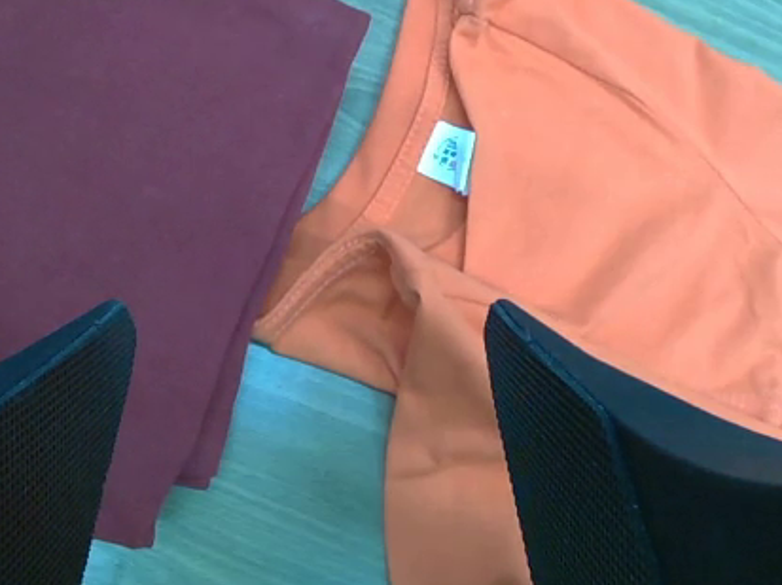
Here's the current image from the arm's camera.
Operator: Compared with the spot now at the image centre, does the orange shirt at (699, 226) slip out of the picture later or earlier when the camera turns right?
[A] later [B] earlier
Robot: [A] later
Operator: To lose sight of the orange shirt at (699, 226) as quickly as possible by panning, which way should the camera go, left or right?
[A] left [B] right
Robot: [A] left
